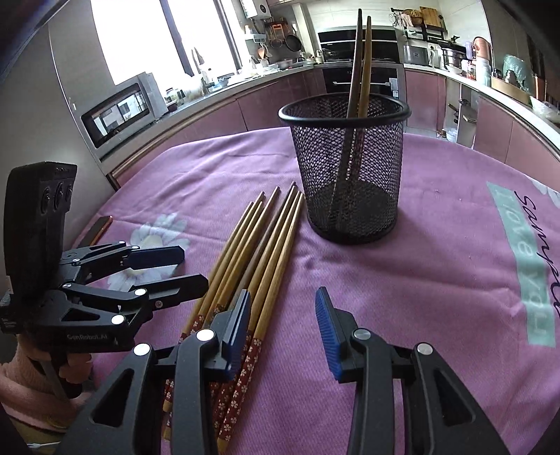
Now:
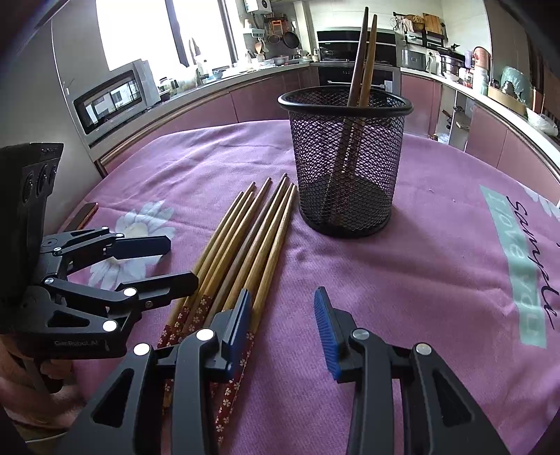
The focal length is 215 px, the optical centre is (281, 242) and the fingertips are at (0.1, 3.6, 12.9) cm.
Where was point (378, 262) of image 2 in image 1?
[384, 267]
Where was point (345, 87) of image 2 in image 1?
[345, 94]
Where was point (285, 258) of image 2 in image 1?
[293, 266]
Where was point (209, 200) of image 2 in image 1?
[220, 211]
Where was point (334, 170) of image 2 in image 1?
[338, 178]
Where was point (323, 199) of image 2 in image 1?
[329, 207]
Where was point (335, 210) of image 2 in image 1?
[340, 217]
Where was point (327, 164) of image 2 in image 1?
[329, 174]
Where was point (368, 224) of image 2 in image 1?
[373, 229]
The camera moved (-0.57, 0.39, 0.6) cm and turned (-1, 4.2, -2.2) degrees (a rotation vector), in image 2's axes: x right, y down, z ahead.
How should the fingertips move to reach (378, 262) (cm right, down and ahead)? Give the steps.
In image 1: (384, 267)
Lens distortion: too large to triangulate
Depth: about 13.7 cm
Right of the camera: about 6.7 cm
Down from the camera: about 1.4 cm
Offset = (right, down, depth) - fingertips = (6.7, 1.4, 13.7) - (0.1, 3.6, 12.9) = (6.6, -2.2, 0.8) cm
Would the fingertips close on that exact spot? no
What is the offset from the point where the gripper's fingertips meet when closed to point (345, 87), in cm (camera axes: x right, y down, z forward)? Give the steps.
In image 1: (345, 94)
Lens distortion: significant, but it mostly cancels in the depth
Corrected for the turn = (345, 94) rotated by (1, -4.2, 2.2) degrees = (334, 94)
Parallax in x = 334 - 345 = -11 px
Pixels from centre = 334 - 281 = 53 px
Depth = (focal length * move right - pixels from centre * move ahead) / parallax = (215 * (-0.57) - 53 * 0.6) / (-11) = (-122.55 - 31.8) / (-11) = -154.35 / (-11) = 14.0 cm
Right of the camera: about 5.5 cm
Down from the camera: about -12.9 cm
Offset = (right, down, depth) - fingertips = (5.5, -12.9, 14.0) - (0.1, 3.6, 12.9) = (5.4, -16.5, 1.1) cm
Would the fingertips close on that exact spot? no
